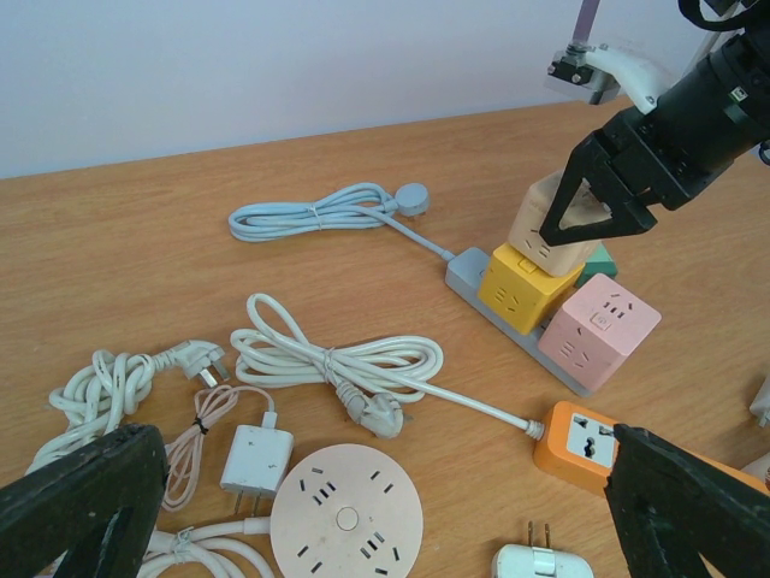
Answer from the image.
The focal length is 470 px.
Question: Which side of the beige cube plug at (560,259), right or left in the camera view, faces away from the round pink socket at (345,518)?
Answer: right

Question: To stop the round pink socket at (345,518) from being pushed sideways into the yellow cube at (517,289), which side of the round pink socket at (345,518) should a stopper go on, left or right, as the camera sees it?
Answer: right

